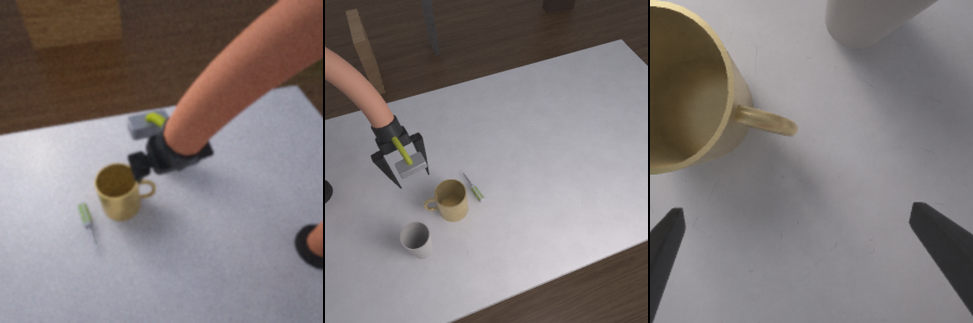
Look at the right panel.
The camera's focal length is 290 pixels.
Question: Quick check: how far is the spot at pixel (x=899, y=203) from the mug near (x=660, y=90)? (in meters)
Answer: 0.219 m.

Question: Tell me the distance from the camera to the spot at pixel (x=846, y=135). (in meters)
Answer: 0.244 m.

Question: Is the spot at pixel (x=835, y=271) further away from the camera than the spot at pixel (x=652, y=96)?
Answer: Yes.

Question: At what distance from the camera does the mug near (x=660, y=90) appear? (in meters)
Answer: 0.220 m.

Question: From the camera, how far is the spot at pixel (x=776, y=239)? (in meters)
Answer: 0.244 m.

